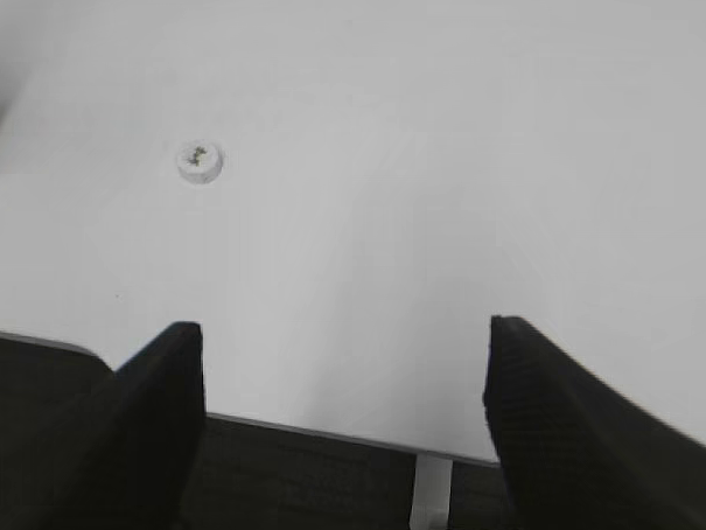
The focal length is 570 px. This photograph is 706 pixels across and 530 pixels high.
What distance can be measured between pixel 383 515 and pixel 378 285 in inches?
30.21

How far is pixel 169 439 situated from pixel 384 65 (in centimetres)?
40.1

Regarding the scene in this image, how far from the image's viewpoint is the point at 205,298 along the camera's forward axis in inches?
14.21

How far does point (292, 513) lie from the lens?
101.1 centimetres

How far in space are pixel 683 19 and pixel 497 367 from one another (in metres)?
0.508

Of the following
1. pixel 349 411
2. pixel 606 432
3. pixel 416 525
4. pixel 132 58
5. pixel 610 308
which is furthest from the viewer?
pixel 416 525

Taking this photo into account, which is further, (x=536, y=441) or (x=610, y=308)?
(x=610, y=308)

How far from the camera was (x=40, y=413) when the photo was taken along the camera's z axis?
1.065 m

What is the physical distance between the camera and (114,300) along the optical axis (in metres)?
0.357

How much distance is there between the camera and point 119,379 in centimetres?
9.2

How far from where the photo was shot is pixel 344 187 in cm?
40.1

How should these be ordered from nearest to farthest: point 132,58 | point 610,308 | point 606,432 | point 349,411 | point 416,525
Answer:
point 606,432, point 349,411, point 610,308, point 132,58, point 416,525

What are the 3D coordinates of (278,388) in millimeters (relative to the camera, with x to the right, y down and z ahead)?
(-44, 72, 340)

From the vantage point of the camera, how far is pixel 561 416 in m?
0.087

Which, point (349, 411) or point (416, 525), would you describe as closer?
point (349, 411)

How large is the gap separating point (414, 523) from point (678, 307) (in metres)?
0.727

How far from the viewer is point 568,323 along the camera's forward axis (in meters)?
0.366

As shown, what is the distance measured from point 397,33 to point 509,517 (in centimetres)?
86.8

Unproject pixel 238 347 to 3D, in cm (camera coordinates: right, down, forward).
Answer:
(-6.9, 5.0, 34.9)

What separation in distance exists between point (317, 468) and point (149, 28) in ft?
2.662

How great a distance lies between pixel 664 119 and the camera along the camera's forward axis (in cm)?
43.9

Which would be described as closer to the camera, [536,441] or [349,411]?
[536,441]

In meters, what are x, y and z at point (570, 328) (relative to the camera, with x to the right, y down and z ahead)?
(0.137, 0.040, 0.365)
